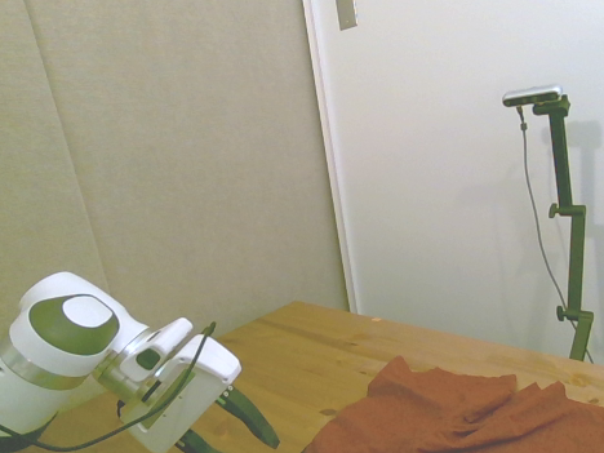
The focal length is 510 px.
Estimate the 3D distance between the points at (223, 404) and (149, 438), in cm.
13.4
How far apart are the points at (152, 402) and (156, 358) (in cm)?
9.2
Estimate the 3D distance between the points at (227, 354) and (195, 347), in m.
0.040
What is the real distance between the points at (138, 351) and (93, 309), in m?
0.076
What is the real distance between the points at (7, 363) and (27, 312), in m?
0.052
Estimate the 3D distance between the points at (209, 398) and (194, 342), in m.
0.073
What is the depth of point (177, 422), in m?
0.656
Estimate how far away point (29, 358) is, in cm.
51.4
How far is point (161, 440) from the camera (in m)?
0.676
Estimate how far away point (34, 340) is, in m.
0.513
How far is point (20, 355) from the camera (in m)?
0.514
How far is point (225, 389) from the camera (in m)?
0.637
